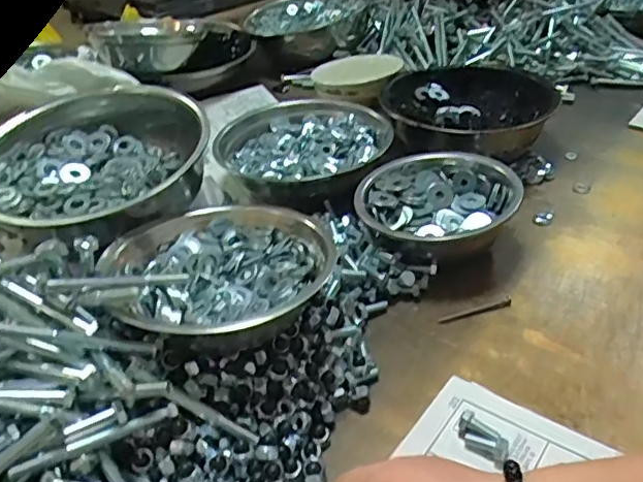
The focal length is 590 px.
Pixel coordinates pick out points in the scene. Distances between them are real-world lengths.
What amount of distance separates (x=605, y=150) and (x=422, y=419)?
0.536 meters

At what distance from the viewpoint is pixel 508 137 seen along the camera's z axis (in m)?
0.737

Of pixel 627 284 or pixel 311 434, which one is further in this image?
pixel 627 284

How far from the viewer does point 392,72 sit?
0.920m

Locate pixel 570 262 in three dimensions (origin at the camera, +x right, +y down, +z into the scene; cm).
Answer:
(27.2, 2.3, 62.4)

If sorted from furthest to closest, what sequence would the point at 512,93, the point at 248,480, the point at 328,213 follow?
the point at 512,93, the point at 328,213, the point at 248,480

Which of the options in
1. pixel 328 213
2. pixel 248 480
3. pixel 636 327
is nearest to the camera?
pixel 248 480

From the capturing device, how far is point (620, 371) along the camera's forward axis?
495mm

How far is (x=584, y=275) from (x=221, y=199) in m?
0.428

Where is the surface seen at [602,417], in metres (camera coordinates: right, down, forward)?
(0.228, 0.143, 0.456)

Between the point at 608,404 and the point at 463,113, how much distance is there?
0.445 metres

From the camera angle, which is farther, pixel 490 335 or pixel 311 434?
pixel 490 335

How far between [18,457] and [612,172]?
71.4cm

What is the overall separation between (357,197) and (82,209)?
0.900 feet

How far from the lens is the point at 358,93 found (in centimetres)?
87.8

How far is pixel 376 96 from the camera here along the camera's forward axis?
2.839 ft

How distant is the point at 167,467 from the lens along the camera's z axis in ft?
1.357

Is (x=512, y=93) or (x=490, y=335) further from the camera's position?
(x=512, y=93)

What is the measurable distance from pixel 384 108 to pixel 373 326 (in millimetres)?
343

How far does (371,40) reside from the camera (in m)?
1.156

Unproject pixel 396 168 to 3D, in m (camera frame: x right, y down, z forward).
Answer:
(0.091, -0.086, 0.706)

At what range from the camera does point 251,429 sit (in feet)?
1.428

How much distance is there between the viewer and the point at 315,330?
510mm
